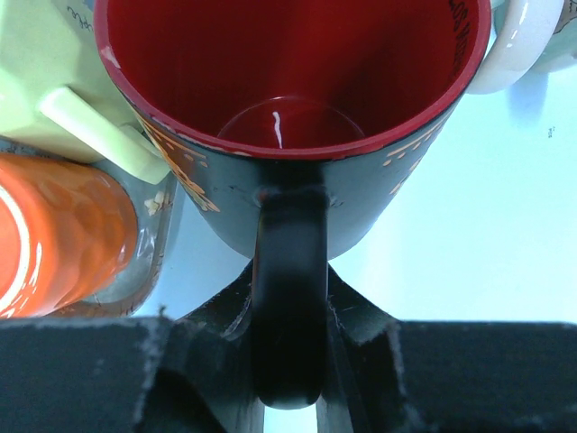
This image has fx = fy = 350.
**Question:** Suppose a robot drags the handle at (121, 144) a little to the right. Relative to the image, is that away from the centre or toward the centre?
**Answer:** toward the centre

**Question:** If only the right half of the picture were kept, would the handle be cropped out?
**Answer:** yes

